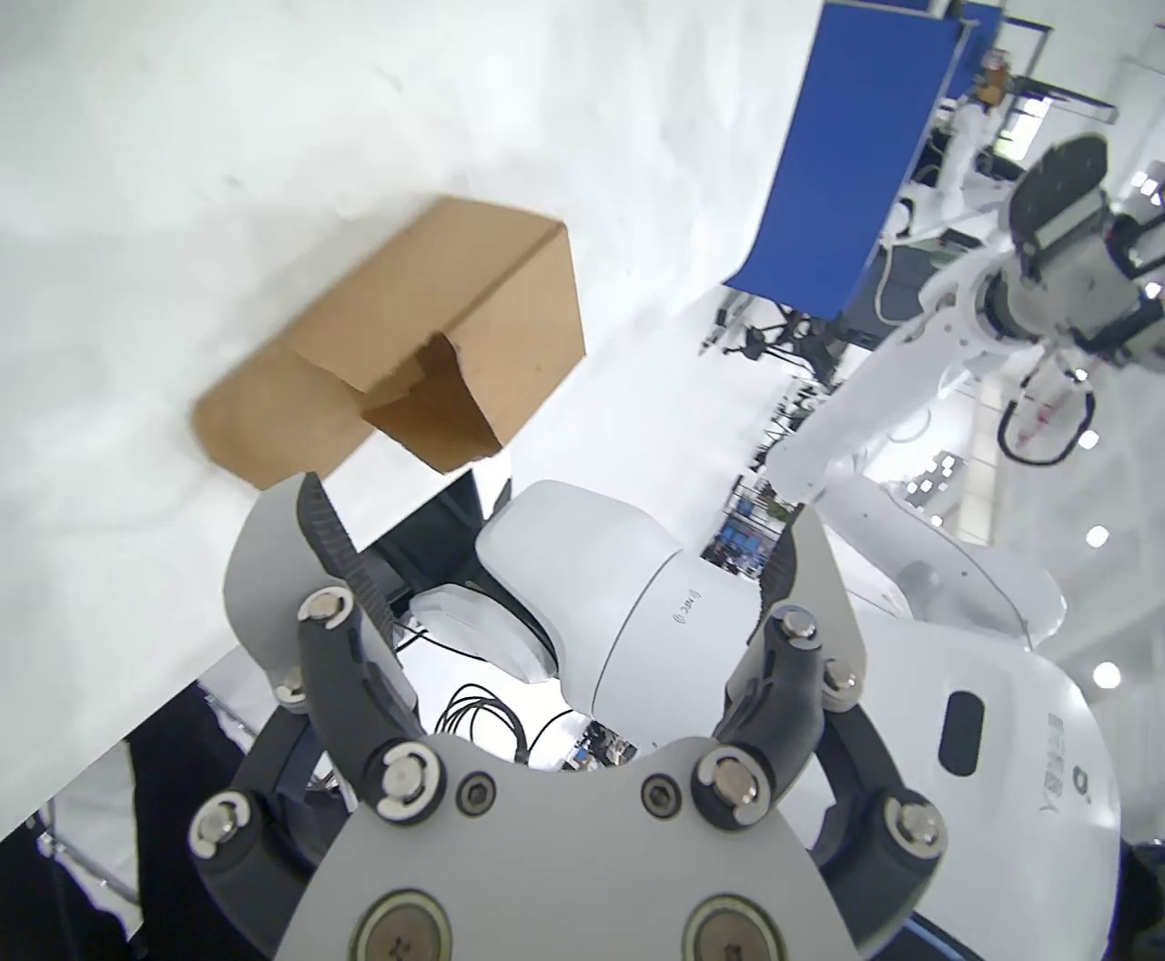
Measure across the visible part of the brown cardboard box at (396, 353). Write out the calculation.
Actual size: about 10.4 cm
Opposite edges: (338, 283), (482, 456)
Size in the image = sqrt((482 - 338)^2 + (456 - 283)^2) = 225 px
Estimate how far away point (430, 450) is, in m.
0.219
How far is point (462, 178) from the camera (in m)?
0.226
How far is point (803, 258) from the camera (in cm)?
107.1
